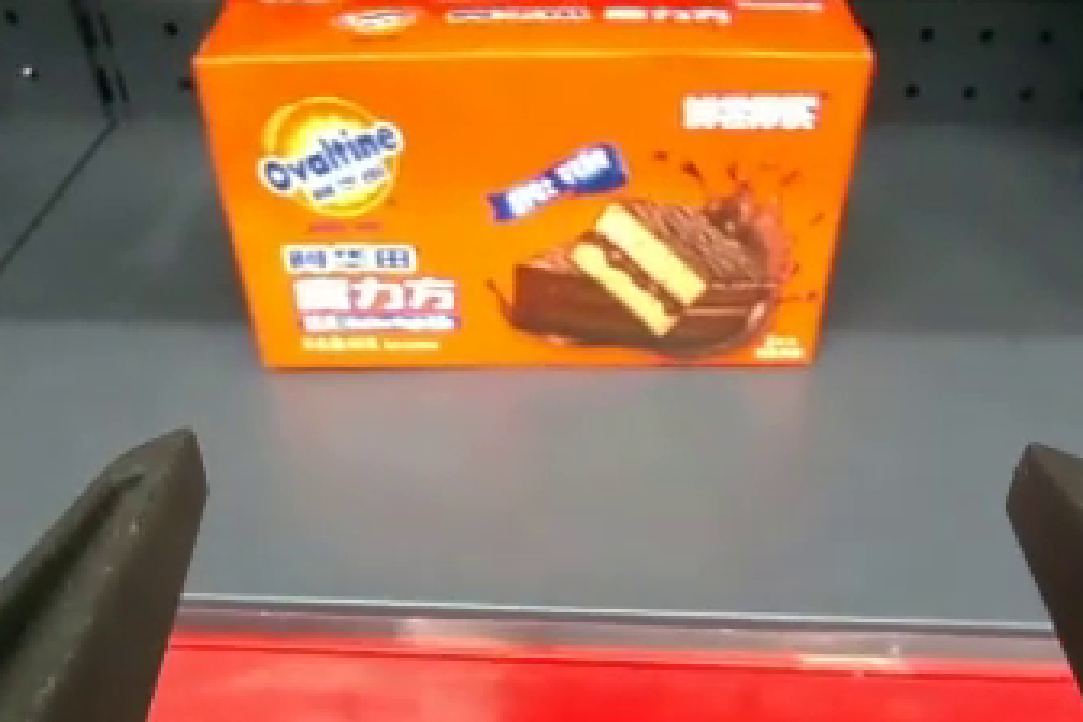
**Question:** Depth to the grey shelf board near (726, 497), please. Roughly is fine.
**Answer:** I'd say 28 cm.

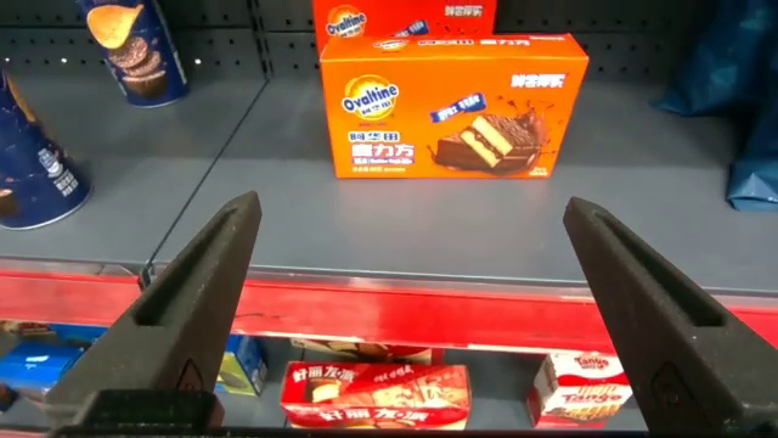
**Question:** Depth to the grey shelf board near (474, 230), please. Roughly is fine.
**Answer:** I'd say 27 cm.

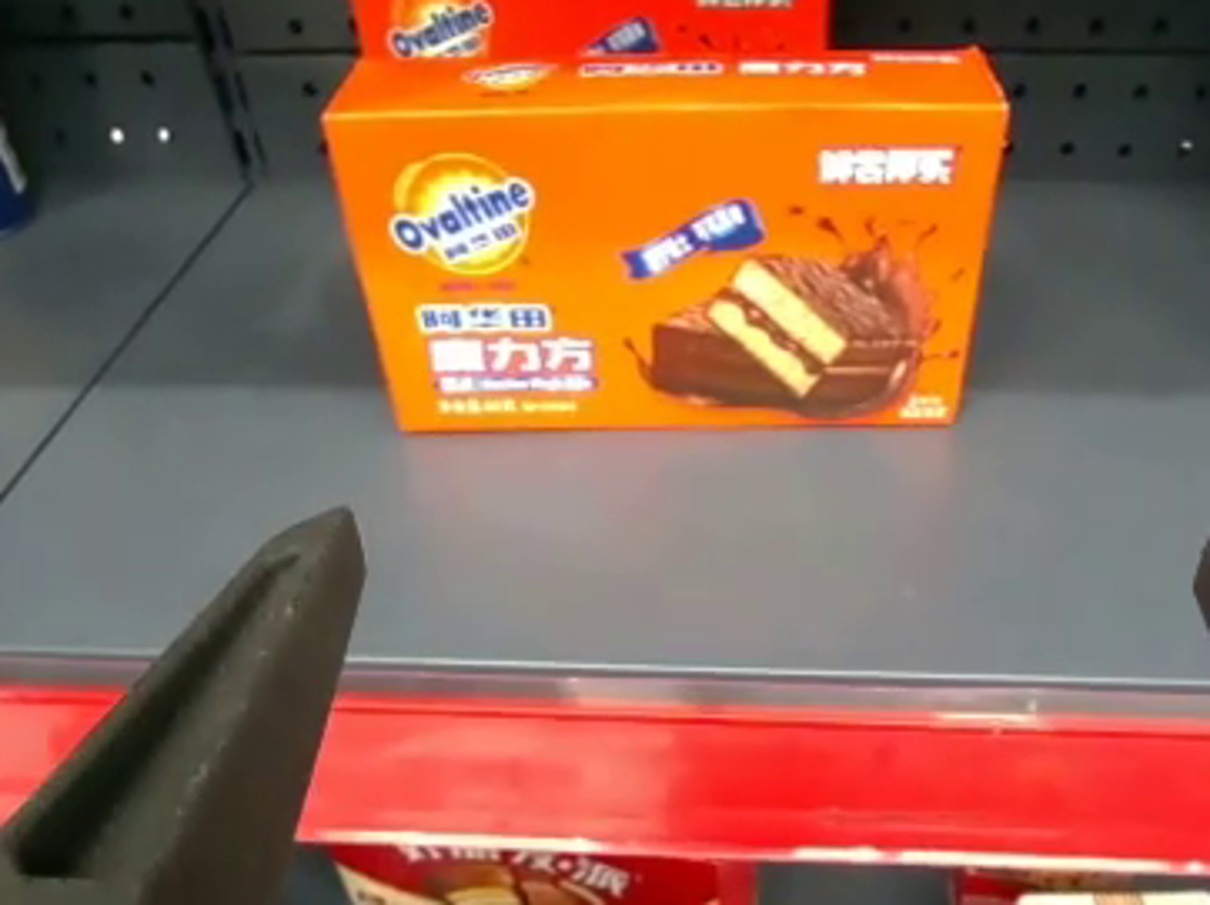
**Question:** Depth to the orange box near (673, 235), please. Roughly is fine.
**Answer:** I'd say 28 cm.

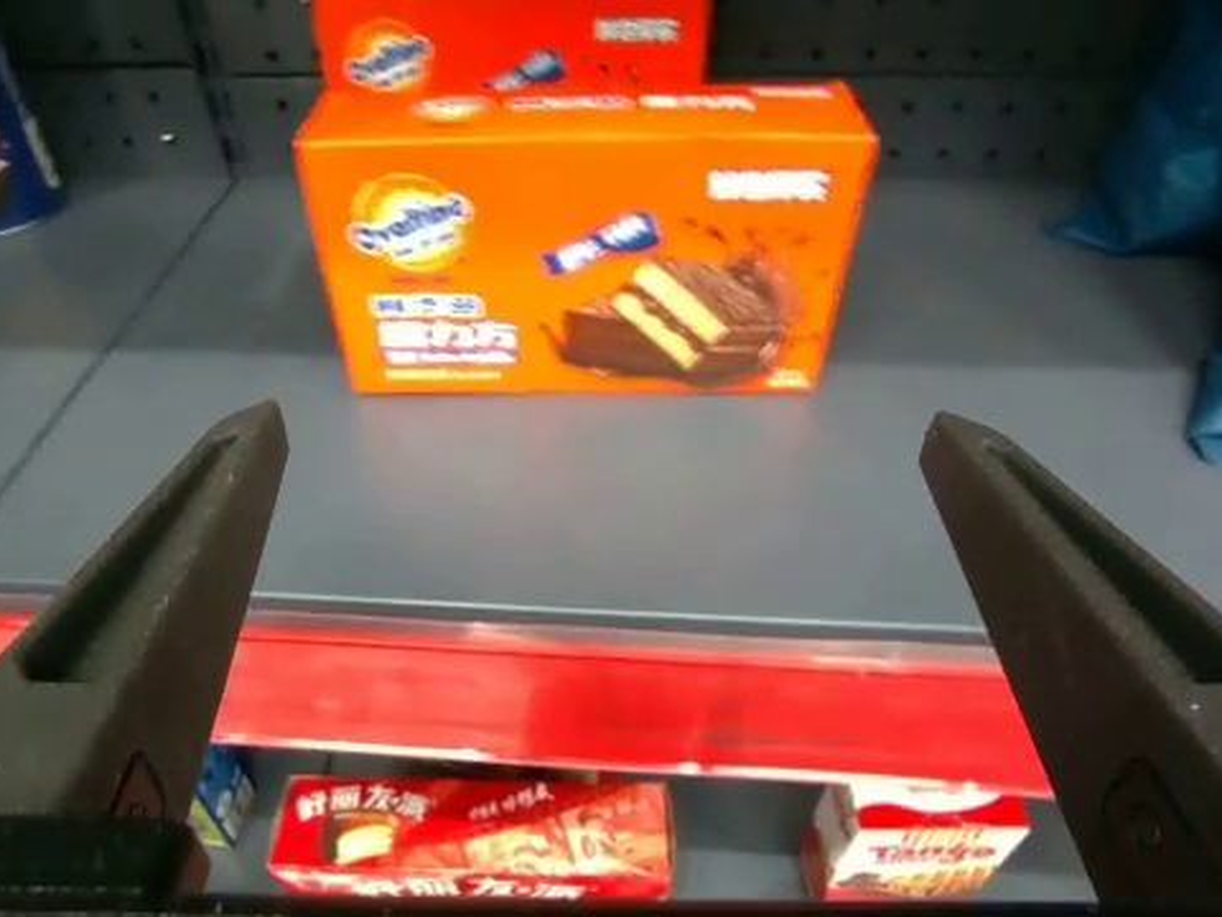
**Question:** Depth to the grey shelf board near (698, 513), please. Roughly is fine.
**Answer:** I'd say 26 cm.

